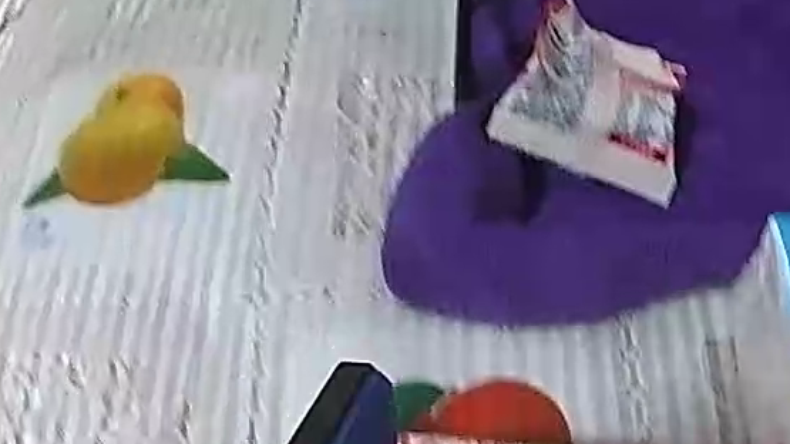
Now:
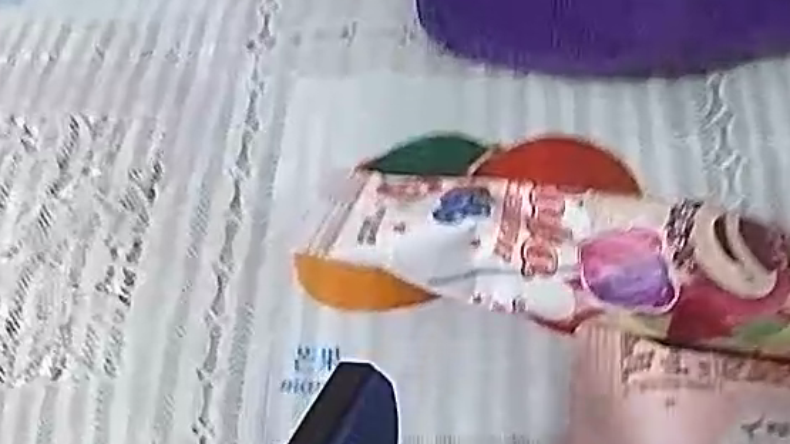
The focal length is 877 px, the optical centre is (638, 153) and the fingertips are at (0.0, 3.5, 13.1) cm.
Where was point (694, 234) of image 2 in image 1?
out of view
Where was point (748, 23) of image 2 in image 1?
[656, 276]
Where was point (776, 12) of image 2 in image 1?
[679, 265]
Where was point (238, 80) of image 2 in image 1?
[243, 331]
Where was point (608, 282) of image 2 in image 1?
out of view
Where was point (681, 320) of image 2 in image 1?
out of view
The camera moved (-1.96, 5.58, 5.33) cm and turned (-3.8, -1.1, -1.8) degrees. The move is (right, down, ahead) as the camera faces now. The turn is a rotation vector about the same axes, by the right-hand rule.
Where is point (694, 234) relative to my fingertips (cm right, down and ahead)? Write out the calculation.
In image 1: out of view, so can't triangulate
Depth: about 17.6 cm
Right of the camera = (x - centre x) * depth / focal length = (694 - 638) * 17.6 / 877 = 1.1 cm
Down from the camera = (y - centre y) * depth / focal length = (234 - 153) * 17.6 / 877 = 1.6 cm
From the fingertips = (right, down, depth) - fingertips = (1.1, 1.6, 17.6) - (0.0, 3.5, 13.1) = (1.1, -1.9, 4.5) cm
Between the fingers? no
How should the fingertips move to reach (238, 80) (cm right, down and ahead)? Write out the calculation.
In image 1: (243, 331)
Lens distortion: too large to triangulate
Depth: about 21.4 cm
Right of the camera: about -10.6 cm
Down from the camera: about -1.9 cm
From the fingertips = (right, down, depth) - fingertips = (-10.6, -1.9, 21.4) - (0.0, 3.5, 13.1) = (-10.6, -5.4, 8.3) cm
Between the fingers? no
